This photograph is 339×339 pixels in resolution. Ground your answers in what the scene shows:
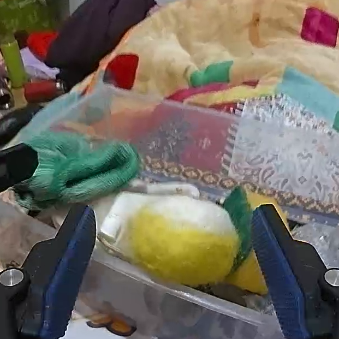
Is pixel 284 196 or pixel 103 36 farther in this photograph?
pixel 103 36

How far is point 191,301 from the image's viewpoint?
0.441 ft

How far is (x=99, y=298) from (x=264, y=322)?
103 millimetres

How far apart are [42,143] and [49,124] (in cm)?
6.1

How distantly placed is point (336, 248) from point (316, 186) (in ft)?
0.52

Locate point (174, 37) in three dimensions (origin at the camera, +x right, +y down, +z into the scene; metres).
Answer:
(0.013, -0.310, 0.758)

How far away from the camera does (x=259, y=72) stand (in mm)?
548

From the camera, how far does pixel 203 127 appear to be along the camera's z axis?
1.013 ft

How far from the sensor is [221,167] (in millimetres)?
337

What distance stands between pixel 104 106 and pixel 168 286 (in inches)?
7.97

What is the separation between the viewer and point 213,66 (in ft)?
2.10

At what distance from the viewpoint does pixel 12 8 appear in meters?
1.38

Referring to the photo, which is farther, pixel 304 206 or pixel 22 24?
pixel 22 24

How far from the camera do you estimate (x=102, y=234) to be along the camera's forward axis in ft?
0.51

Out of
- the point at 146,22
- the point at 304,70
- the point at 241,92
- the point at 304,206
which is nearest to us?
the point at 304,206

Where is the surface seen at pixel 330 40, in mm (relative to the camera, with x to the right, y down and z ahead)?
(349, -269, 628)

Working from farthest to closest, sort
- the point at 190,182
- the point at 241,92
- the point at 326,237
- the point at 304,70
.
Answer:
the point at 304,70 > the point at 241,92 > the point at 190,182 > the point at 326,237

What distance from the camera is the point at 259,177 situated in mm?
325

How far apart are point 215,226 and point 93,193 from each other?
0.220 ft

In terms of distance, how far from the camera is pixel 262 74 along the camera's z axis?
21.34 inches

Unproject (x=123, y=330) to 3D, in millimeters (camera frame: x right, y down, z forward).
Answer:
(-29, 103, 195)

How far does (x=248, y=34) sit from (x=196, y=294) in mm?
659

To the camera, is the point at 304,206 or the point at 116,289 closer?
the point at 116,289
